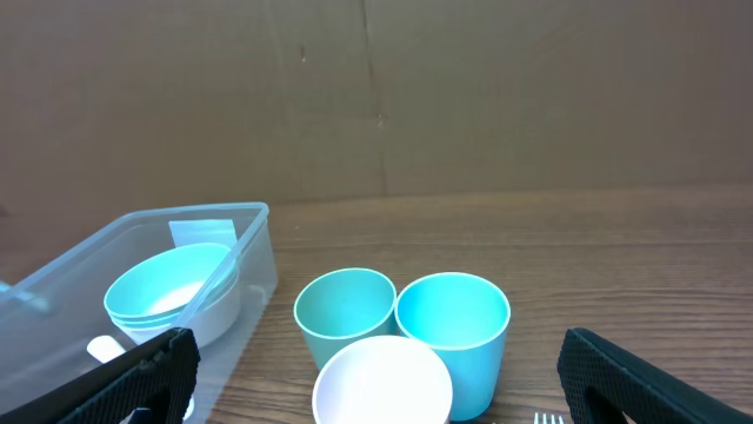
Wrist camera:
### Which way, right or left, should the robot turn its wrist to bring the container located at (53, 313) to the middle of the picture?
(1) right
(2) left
2

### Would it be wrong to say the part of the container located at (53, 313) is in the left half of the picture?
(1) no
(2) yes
1

